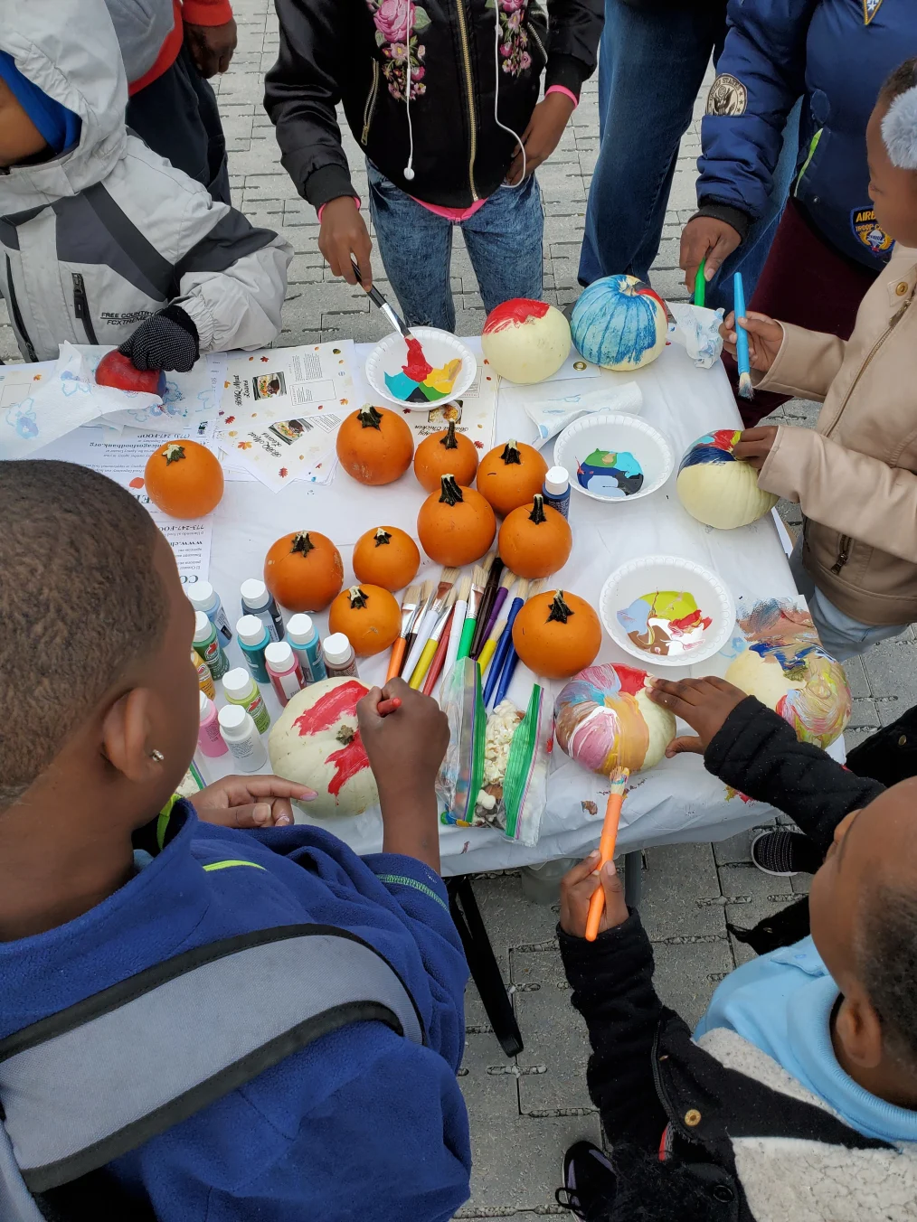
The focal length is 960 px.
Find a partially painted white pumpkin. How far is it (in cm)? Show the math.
Pixel: (326, 748)
Edge pixels: (312, 683), (340, 814)
Size in pixels = sqrt((340 - 312)^2 + (814 - 683)^2) = 134 px
Actual size: about 12.9 cm
Distance from the camera = focal length * actual size / size in pixels = 960 * 12.9 / 134 = 92.4 cm
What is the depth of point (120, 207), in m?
1.213
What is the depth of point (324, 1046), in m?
0.580
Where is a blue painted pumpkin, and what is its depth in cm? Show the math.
Pixel: (619, 323)
Edge pixels: (573, 305), (664, 341)
Size in pixels = sqrt((664 - 573)^2 + (341 - 305)^2) = 98 px
Actual size: about 12.3 cm
Distance from the camera = focal length * actual size / size in pixels = 960 * 12.3 / 98 = 120.5 cm
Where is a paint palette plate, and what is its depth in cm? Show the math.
Pixel: (666, 611)
Edge pixels: (600, 596), (733, 625)
Size in pixels = sqrt((733 - 600)^2 + (625 - 596)^2) = 136 px
Actual size: about 15.1 cm
Distance from the camera = focal length * actual size / size in pixels = 960 * 15.1 / 136 = 106.6 cm
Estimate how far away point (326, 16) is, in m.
1.208
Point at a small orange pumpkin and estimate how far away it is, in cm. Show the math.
Pixel: (455, 524)
Edge pixels: (450, 475), (460, 568)
Size in pixels = sqrt((460 - 450)^2 + (568 - 475)^2) = 94 px
Actual size: about 10.1 cm
Distance from the camera = focal length * actual size / size in pixels = 960 * 10.1 / 94 = 103.1 cm
